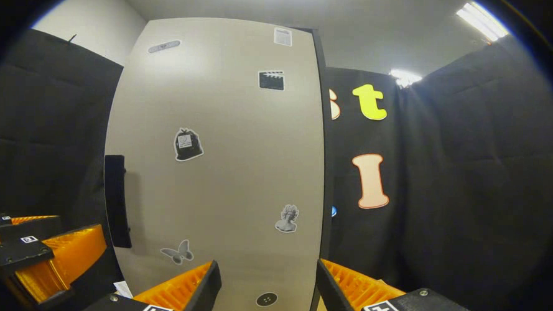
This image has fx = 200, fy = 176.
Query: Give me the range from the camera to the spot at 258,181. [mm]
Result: 234 mm
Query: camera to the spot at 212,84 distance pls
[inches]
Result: 9.0 in
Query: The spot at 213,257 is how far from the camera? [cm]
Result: 18.9 cm
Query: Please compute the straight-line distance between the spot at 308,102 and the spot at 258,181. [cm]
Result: 15.5 cm
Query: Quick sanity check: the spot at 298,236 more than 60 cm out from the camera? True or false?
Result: False
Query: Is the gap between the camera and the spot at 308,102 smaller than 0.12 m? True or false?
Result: False
